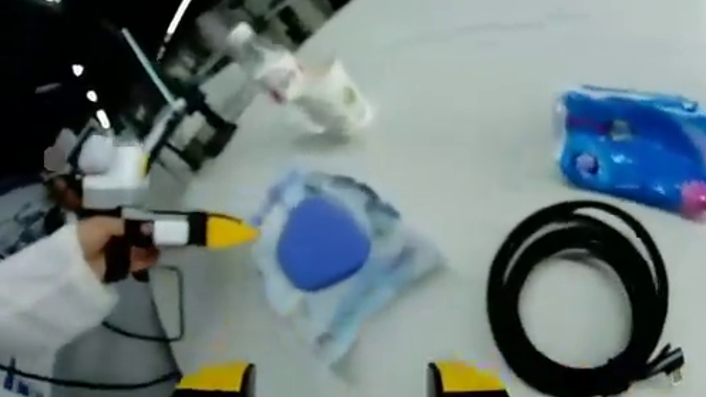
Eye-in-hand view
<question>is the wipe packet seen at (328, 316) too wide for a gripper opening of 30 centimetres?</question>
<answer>No</answer>
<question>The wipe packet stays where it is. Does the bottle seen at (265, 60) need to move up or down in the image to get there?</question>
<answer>Down</answer>
